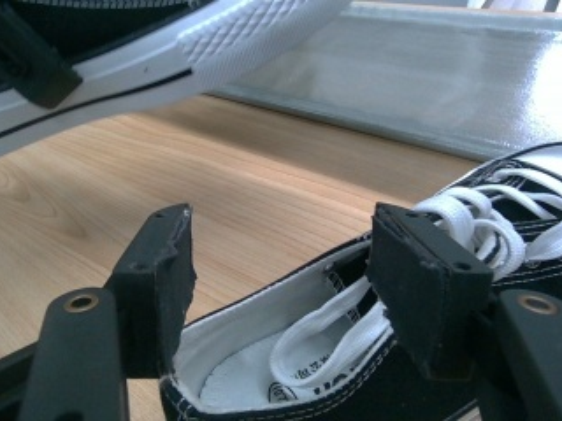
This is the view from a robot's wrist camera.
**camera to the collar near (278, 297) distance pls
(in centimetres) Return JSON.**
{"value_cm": 14.3}

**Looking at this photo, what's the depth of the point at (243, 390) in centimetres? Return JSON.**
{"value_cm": 14.9}

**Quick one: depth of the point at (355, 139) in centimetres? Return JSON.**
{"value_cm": 30.9}

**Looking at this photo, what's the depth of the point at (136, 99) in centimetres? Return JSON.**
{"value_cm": 17.2}

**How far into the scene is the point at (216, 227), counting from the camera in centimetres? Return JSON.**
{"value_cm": 25.3}

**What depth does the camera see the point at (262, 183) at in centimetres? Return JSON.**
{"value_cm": 28.0}

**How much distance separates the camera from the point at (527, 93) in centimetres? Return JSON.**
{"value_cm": 32.9}

